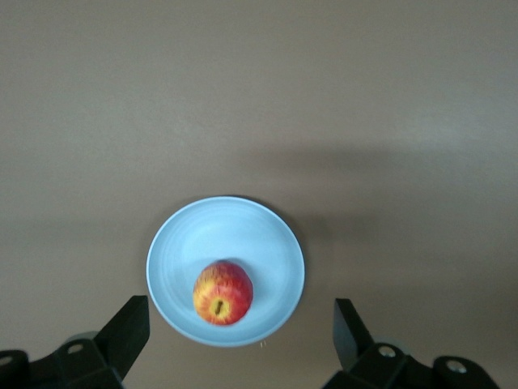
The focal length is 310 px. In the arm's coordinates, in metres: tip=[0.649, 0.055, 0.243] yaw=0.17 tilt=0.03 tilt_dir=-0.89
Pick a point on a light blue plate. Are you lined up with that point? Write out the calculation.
Light blue plate: at (235, 228)
Where the gripper would land: (250, 224)
Offset right in the image ≈ -0.020 m
Offset up in the image ≈ -0.006 m
Image right, in the arm's axes = (cos(yaw), sin(yaw)) = (cos(0.17), sin(0.17)) = (0.986, 0.169)
Image up, in the arm's axes = (-sin(yaw), cos(yaw)) = (-0.169, 0.986)
Move = offset right × image right + offset up × image up = -0.020 × (0.986, 0.169) + (-0.006) × (-0.169, 0.986) = (-0.019, -0.009) m
Target = tip + move = (0.649, 0.055) + (-0.019, -0.009) = (0.630, 0.046) m
Distance to move = √((-0.019)² + (-0.009)²) = 0.021 m
Lined up (within 0.02 m)? 0.021 ≥ 0.02, so no
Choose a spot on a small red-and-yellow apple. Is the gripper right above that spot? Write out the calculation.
Small red-and-yellow apple: at (223, 289)
Where the gripper would land: (250, 224)
Offset right in the image ≈ -0.032 m
Offset up in the image ≈ -0.066 m
Image right, in the arm's axes = (cos(yaw), sin(yaw)) = (cos(0.17), sin(0.17)) = (0.986, 0.169)
Image up, in the arm's axes = (-sin(yaw), cos(yaw)) = (-0.169, 0.986)
Move = offset right × image right + offset up × image up = -0.032 × (0.986, 0.169) + (-0.066) × (-0.169, 0.986) = (-0.020, -0.070) m
Target = tip + move = (0.649, 0.055) + (-0.020, -0.070) = (0.629, -0.015) m
Distance to move = √((-0.020)² + (-0.070)²) = 0.073 m
Lined up (within 0.02 m)? 0.073 ≥ 0.02, so no
